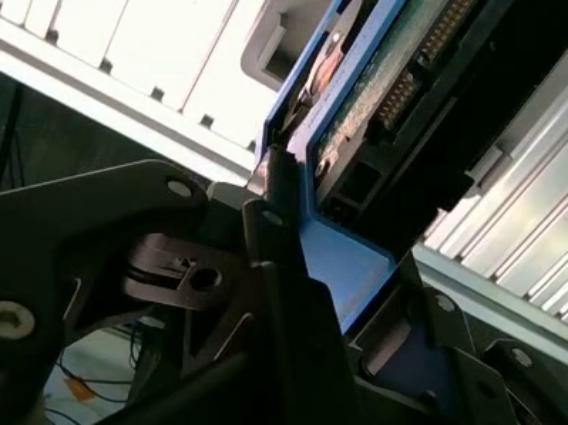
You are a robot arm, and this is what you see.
Query: Give the depth of pixel (x=390, y=154) relative to the camera. I need it in inches. Round it. Tell me briefly.
Result: The picture puts pixel (x=390, y=154) at a depth of 5 inches.
Query: Estimate the distance that separates pixel (x=161, y=206) and pixel (x=420, y=10). I need it in inches. Round it. Use a full sentence.
Result: The real-world distance between pixel (x=161, y=206) and pixel (x=420, y=10) is approximately 3 inches.
Query: So how far away from us is pixel (x=161, y=206) in this picture in inches? Round it. Tell me briefly.
Result: Along the camera's viewing axis, pixel (x=161, y=206) is 4 inches out.
Query: Find the depth of pixel (x=41, y=100). I need it in inches. Round it. Tell me briefly.
Result: Pixel (x=41, y=100) lies at roughly 48 inches from the camera.
